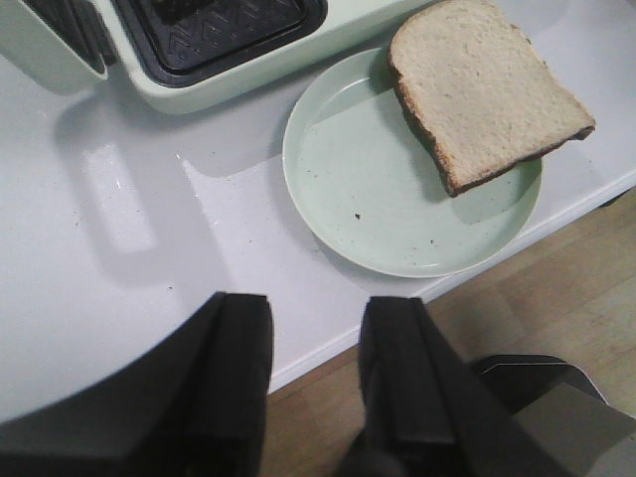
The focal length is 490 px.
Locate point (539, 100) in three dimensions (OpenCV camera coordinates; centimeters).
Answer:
(15.5, -8.1, 34.5)

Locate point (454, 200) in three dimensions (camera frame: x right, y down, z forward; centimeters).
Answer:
(9.9, -1.2, 35.6)

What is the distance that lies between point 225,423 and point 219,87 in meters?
0.297

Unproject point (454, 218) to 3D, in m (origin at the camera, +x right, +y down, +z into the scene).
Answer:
(0.097, 0.001, 0.350)

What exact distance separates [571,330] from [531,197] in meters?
0.912

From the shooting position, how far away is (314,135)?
37.3 centimetres

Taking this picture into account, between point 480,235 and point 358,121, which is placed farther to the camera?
point 358,121

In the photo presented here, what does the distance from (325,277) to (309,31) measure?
0.566 ft

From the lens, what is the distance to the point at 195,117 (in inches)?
15.18

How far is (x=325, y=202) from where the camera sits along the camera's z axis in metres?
0.355

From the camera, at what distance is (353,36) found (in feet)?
1.193

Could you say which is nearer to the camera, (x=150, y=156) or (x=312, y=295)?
(x=312, y=295)

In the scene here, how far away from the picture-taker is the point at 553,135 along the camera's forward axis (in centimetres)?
33.5

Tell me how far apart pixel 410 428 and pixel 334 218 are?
28.1cm

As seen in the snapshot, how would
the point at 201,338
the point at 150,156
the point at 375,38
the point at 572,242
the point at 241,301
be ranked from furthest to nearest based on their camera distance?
the point at 572,242, the point at 375,38, the point at 150,156, the point at 241,301, the point at 201,338

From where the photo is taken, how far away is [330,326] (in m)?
0.330

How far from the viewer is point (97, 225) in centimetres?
35.5

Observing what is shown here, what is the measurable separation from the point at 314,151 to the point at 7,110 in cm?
24.7

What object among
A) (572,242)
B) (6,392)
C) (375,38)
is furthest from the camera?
(572,242)

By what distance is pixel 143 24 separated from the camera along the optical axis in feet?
1.130

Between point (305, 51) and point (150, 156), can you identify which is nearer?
point (305, 51)

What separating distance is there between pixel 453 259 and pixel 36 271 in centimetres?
29.1

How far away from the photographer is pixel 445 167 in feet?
1.095
